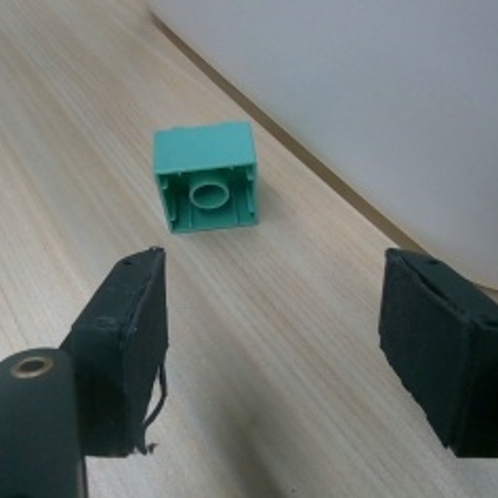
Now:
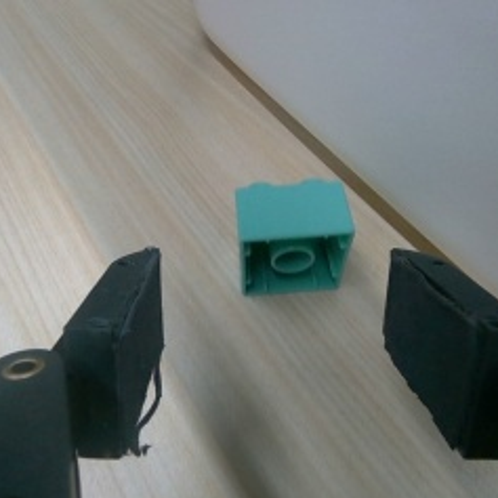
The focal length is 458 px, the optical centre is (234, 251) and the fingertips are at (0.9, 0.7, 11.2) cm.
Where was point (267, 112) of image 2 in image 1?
[205, 76]
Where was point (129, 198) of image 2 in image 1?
[73, 156]
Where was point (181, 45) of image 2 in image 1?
[129, 20]
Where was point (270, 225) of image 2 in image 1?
[182, 160]
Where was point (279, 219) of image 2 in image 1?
[191, 154]
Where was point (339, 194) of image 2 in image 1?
[246, 131]
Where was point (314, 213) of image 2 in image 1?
[222, 148]
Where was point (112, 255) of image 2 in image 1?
[55, 205]
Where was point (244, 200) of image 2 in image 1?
[162, 140]
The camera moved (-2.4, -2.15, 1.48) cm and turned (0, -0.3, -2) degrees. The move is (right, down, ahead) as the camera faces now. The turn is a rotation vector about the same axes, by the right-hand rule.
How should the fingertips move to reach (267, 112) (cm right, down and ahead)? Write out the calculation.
In image 1: (205, 76)
Lens distortion: small
Without the rotation = (205, 76) rotated by (0, 0.3, 2) degrees = (214, 75)
Parallax in x = 214 − 267 = -53 px
Pixels from centre = 214 − 234 = -20 px
Depth = (focal length × move right − pixels from centre × move ahead) / parallax = (458 × (-2.4) − (-20) × 1.48) / (-53) = (-1099.2 − (-29.6)) / (-53) = -1069.6 / (-53) = 20.2 cm
Right of the camera = (x − centre x) × depth / focal length = (267 − 234) × 20.2 / 458 = 1.5 cm
Down from the camera = (y − centre y) × depth / focal length = (112 − 251) × 20.2 / 458 = -6.1 cm
Offset = (right, down, depth) − fingertips = (1.5, -6.1, 20.2) − (0.9, 0.7, 11.2) = (0.6, -6.8, 9.0) cm
If I closed now, would that point be between the fingertips? no
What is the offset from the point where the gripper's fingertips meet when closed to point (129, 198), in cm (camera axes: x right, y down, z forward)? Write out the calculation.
In image 1: (73, 156)
Lens distortion: small
Without the rotation = (73, 156) rotated by (0, 0.3, 2) degrees = (79, 151)
Parallax in x = 79 − 129 = -50 px
Pixels from centre = 79 − 234 = -155 px
Depth = (focal length × move right − pixels from centre × move ahead) / parallax = (458 × (-2.4) − (-155) × 1.48) / (-50) = (-1099.2 − (-229.4)) / (-50) = -869.8 / (-50) = 17.4 cm
Right of the camera = (x − centre x) × depth / focal length = (129 − 234) × 17.4 / 458 = -4.0 cm
Down from the camera = (y − centre y) × depth / focal length = (198 − 251) × 17.4 / 458 = -2.0 cm
Offset = (right, down, depth) − fingertips = (-4.0, -2.0, 17.4) − (0.9, 0.7, 11.2) = (-4.9, -2.7, 6.2) cm
If I closed now, would that point be between the fingertips? no
